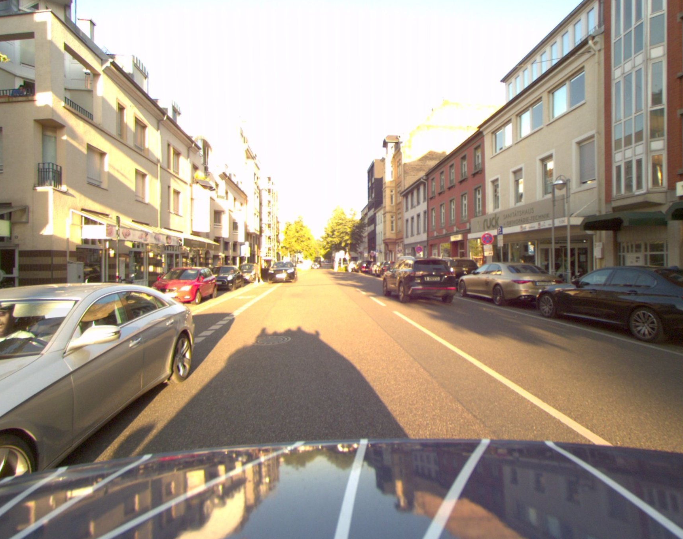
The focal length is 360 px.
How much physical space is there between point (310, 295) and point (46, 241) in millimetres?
9883

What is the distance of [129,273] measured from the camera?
1940 centimetres

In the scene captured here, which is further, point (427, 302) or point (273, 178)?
point (273, 178)

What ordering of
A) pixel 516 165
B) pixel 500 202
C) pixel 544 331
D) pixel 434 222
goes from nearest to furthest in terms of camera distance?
pixel 544 331 < pixel 516 165 < pixel 500 202 < pixel 434 222

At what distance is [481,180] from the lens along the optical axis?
74.3ft

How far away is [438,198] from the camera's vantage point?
31213 millimetres

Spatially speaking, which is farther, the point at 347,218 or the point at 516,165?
the point at 347,218

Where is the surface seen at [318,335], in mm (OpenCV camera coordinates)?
(-459, 1434, 8020)

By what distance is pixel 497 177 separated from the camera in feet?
67.6

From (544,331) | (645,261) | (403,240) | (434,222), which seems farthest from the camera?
(403,240)

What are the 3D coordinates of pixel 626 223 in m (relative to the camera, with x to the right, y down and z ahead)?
(8.53, -1.37, 10.17)

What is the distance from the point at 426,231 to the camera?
35.1m

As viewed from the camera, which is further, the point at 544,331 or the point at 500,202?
the point at 500,202

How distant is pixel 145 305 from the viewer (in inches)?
177

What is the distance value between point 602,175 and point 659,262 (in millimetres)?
3762

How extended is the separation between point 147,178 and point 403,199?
29.6 meters

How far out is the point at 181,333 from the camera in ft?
16.7

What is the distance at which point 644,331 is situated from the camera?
20.8ft

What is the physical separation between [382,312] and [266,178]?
5703 centimetres

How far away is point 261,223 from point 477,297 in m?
54.1

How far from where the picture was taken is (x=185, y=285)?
45.6 feet

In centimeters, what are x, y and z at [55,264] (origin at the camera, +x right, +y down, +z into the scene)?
(-1018, -19, 1364)

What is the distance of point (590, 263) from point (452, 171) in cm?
1497
